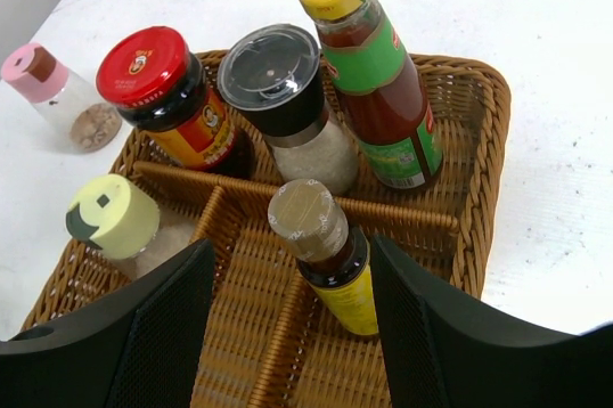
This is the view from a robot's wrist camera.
Before I do anything, I need to know how wide the pale gold lid at column 308, row 219 is. In inches, please. No need to be exact. -> 1 inch
Which one is less deep in the scene, the pale gold lid at column 308, row 219 or the red-lidded dark jar at column 150, row 76? -> The pale gold lid
So how far away from us is the yellow-capped bottle at column 330, row 250 in this picture? In inches, please. No need to be exact. -> 7 inches
